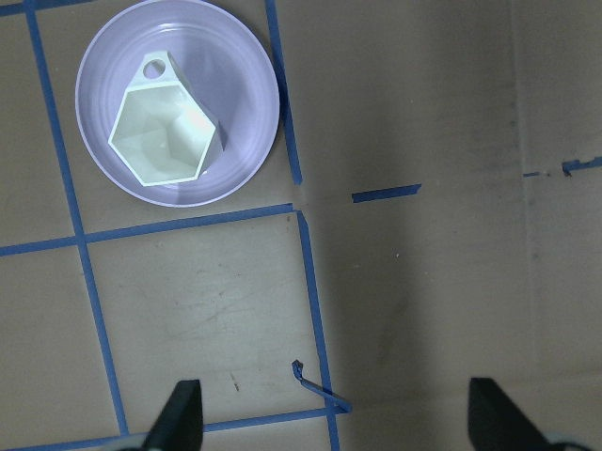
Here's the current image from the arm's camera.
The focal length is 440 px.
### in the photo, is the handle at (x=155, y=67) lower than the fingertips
no

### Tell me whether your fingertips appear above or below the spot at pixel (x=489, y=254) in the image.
below

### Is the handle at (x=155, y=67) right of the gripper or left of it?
left

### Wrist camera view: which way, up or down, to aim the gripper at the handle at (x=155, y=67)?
up

